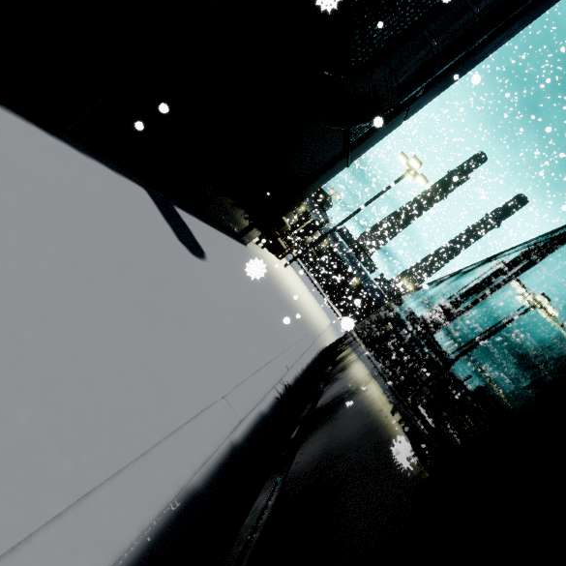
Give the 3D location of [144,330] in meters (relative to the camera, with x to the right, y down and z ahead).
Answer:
(-1.39, 0.47, 3.14)

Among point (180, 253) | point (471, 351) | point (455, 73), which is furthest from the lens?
point (455, 73)

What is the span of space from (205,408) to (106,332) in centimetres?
123

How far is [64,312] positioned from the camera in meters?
2.44

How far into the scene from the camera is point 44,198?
3.13m

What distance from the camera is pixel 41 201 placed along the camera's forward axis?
120 inches

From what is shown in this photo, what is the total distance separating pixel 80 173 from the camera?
4129 mm

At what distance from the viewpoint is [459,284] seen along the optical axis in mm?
3796

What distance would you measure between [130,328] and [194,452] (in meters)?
1.27

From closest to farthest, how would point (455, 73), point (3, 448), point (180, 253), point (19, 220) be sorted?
1. point (3, 448)
2. point (19, 220)
3. point (180, 253)
4. point (455, 73)

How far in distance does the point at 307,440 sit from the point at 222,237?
7.95 m

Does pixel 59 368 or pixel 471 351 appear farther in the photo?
pixel 59 368

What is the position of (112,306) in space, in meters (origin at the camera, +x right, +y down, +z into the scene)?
(-1.62, 0.22, 2.97)

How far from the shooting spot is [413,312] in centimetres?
423

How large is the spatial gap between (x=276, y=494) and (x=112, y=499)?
110cm

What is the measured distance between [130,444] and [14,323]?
1110mm

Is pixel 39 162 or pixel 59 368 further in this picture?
pixel 39 162

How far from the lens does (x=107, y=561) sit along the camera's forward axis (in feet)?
5.31

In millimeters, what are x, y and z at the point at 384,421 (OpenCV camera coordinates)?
(443, 603, 1358)

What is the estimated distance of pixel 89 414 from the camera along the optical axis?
6.84 ft

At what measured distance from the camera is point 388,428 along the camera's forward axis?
1264 millimetres

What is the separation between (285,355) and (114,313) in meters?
4.44

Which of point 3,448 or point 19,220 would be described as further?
point 19,220
